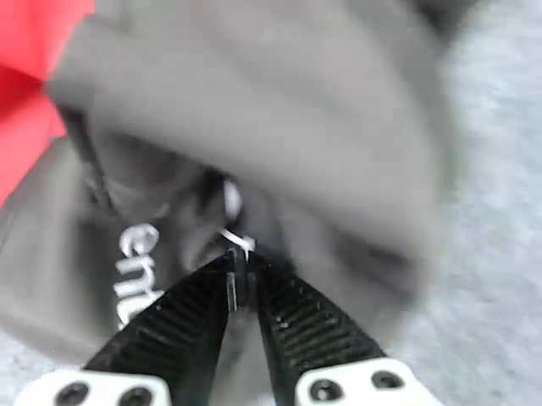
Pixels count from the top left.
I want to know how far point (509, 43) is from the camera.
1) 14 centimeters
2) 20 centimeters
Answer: 1) 14 centimeters
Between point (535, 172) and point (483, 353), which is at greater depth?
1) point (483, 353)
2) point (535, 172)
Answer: 1) point (483, 353)
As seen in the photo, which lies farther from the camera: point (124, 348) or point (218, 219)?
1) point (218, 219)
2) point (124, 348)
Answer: 1) point (218, 219)
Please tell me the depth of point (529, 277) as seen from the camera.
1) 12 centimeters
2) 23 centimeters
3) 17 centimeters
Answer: 3) 17 centimeters
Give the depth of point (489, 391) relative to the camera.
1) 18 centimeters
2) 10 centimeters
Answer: 1) 18 centimeters
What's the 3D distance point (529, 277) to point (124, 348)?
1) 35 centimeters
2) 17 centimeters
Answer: 2) 17 centimeters
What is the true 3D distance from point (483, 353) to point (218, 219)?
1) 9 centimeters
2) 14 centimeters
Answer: 2) 14 centimeters
